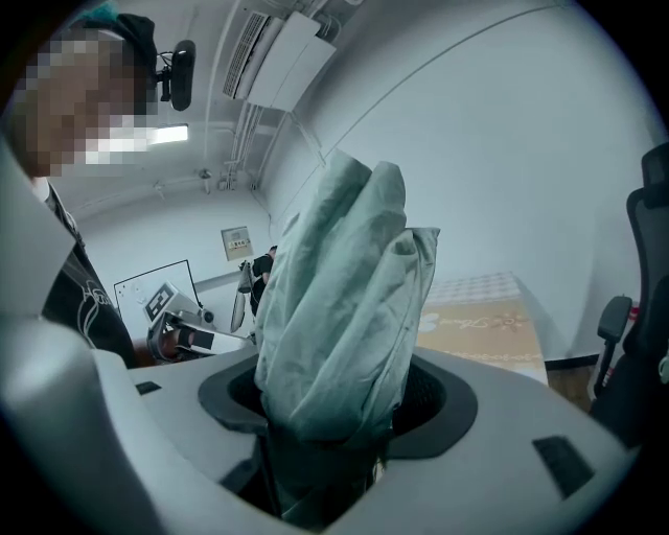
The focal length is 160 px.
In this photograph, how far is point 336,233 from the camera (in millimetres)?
79

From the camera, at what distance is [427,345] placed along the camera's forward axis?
15.45 inches

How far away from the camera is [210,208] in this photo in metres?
2.197

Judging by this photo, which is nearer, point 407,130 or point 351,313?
point 351,313

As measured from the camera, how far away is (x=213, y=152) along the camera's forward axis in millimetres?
1633

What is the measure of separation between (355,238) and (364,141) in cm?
143.6

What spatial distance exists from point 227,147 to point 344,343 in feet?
9.176

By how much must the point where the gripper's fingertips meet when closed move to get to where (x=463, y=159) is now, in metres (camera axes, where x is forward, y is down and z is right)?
(0.533, -0.649, 0.747)

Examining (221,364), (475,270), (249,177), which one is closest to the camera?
(221,364)

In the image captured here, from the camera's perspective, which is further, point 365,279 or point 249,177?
point 249,177

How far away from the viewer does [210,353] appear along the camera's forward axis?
0.463 ft

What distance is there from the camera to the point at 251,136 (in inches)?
65.17

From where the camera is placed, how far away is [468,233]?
2.419 ft

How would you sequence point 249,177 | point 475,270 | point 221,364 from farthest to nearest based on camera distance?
point 249,177, point 475,270, point 221,364

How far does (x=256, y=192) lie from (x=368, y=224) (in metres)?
3.285

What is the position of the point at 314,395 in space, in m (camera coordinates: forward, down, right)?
(0.062, 0.062, -0.009)

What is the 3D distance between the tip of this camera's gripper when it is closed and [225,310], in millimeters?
2718

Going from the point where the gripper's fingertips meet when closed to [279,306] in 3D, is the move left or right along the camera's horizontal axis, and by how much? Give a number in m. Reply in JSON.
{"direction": "left", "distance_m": 0.020}

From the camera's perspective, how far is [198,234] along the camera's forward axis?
2053mm

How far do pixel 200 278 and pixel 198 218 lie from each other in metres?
0.977

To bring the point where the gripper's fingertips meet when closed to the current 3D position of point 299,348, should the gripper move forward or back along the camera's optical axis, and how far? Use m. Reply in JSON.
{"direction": "back", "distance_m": 0.038}

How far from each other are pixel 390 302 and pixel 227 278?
2.776 m

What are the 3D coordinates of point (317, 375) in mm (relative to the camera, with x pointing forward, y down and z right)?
(66, 53, -7)

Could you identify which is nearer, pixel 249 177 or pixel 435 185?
pixel 435 185

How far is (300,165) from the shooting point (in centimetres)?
174.2

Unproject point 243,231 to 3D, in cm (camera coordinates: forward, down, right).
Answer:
(248.1, -57.0, -154.3)

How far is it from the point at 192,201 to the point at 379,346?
3266mm
